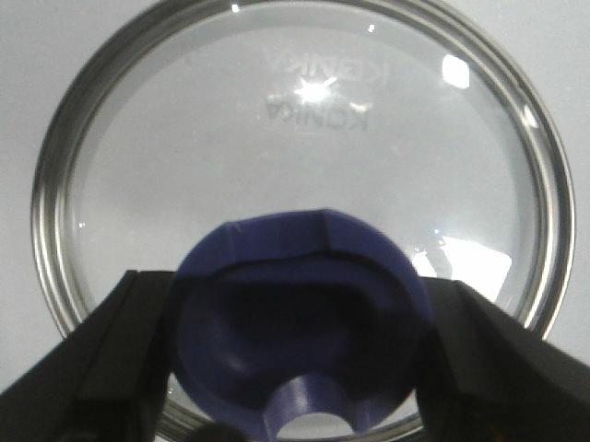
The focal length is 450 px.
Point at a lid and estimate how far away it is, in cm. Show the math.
Position in the image: (218, 112)
Edges: (39, 165), (566, 167)
Size in pixels = sqrt((566 - 39)^2 + (167 - 165)^2) = 527 px
Physical size: about 17.6 cm
Depth = focal length * physical size / size in pixels = 450 * 17.6 / 527 = 15.0 cm
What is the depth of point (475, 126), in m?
0.153
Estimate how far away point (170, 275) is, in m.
0.103
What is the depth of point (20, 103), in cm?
15.4
